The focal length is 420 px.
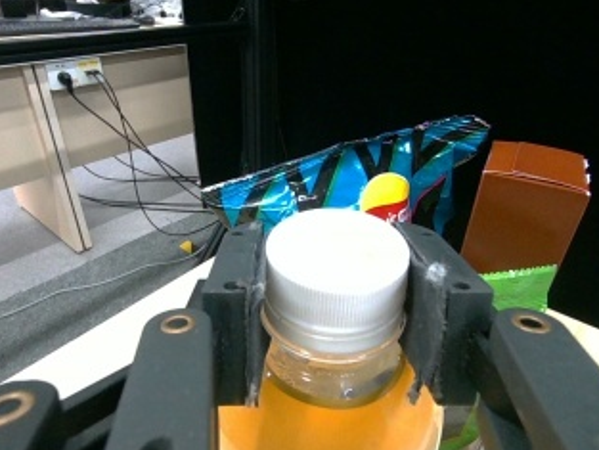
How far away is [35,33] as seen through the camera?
1.198 metres

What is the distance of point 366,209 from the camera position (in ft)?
0.700

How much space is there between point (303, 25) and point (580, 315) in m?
1.019

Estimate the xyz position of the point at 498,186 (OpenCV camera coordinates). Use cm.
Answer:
(10.2, -2.0, 21.3)

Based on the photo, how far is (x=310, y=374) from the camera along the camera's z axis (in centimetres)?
7.6

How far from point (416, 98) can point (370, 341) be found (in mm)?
1053

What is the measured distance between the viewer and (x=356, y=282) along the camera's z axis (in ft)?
0.234

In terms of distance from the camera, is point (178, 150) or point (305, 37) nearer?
point (305, 37)

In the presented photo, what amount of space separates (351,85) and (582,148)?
1.854ft

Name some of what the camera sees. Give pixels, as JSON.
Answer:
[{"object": "cap", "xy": [335, 255]}]

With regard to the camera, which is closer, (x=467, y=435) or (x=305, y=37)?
(x=467, y=435)

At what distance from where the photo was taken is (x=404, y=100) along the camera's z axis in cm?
105.3

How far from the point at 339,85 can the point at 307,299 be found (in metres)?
1.152

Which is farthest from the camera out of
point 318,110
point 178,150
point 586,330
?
point 178,150

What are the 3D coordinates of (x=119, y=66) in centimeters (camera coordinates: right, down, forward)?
(-60.4, -53.4, 138.4)

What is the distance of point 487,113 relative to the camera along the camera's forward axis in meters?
0.945

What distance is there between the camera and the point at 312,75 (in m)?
1.191

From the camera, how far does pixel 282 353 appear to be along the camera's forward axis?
78 mm
